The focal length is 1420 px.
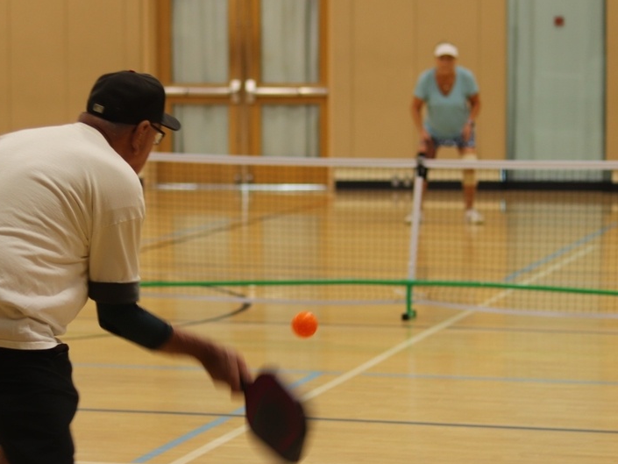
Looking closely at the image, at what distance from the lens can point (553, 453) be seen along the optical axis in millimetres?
5657

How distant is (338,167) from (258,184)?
1.17 meters

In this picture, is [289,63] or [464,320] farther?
[289,63]

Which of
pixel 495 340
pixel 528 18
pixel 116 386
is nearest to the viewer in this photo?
pixel 116 386

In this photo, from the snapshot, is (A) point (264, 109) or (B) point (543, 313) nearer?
(B) point (543, 313)

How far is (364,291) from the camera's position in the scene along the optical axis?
10.6 m

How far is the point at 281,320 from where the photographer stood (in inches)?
363

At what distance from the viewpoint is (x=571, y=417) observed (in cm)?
634

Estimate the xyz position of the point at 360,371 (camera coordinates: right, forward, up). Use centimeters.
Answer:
(27, 746, -73)

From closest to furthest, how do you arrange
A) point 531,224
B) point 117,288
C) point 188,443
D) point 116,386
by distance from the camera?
point 117,288, point 188,443, point 116,386, point 531,224

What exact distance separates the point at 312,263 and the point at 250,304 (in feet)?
7.33

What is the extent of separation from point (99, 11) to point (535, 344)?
13.2 meters

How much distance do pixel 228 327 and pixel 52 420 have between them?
571 centimetres

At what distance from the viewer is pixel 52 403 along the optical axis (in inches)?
126

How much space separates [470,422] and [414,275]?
10.8 feet

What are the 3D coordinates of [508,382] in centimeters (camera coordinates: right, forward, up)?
(100, 718, -76)

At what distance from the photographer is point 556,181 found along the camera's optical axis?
63.2 ft

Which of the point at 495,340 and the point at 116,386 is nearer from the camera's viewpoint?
the point at 116,386

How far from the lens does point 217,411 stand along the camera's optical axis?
6.45m

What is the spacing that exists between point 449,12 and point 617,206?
12.3ft

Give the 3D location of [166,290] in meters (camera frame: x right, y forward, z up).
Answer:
(-1.06, 10.49, -0.44)

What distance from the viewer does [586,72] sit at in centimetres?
1939

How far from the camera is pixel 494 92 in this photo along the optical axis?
1948 centimetres
